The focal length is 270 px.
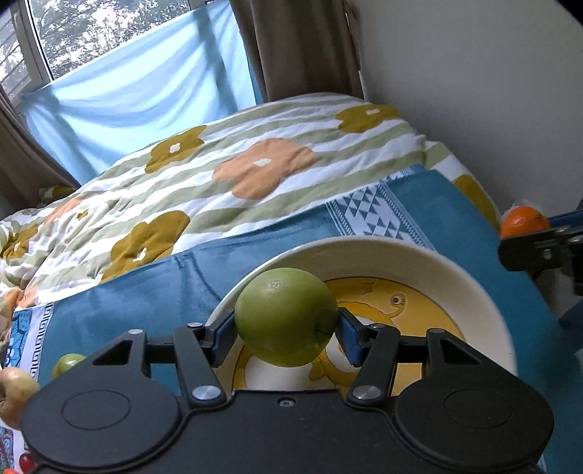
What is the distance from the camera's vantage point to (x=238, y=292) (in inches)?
7.43

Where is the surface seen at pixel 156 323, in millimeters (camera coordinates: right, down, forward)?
(-121, 65, 226)

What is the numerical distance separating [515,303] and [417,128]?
0.985 meters

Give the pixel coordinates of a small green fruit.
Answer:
(67, 363)

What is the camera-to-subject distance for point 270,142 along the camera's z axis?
0.812 meters

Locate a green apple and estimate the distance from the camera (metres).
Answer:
(286, 315), 0.118 metres

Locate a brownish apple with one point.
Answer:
[15, 394]

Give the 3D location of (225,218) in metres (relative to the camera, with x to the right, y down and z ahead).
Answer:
(-0.145, -0.081, 0.624)

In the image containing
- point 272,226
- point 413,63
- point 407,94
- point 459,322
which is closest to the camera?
point 459,322

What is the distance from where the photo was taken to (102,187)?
3.036 ft

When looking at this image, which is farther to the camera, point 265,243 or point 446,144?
point 446,144

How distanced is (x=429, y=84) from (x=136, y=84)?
1.354 m

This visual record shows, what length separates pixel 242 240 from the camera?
10.80 inches

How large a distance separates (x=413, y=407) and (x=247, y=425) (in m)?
0.039

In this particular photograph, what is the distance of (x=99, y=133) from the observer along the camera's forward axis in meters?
1.142

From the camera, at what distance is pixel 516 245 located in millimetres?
101

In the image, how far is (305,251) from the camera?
201 millimetres

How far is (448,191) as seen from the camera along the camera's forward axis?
0.248m

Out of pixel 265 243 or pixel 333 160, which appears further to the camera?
pixel 333 160

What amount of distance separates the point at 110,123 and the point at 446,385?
1652mm
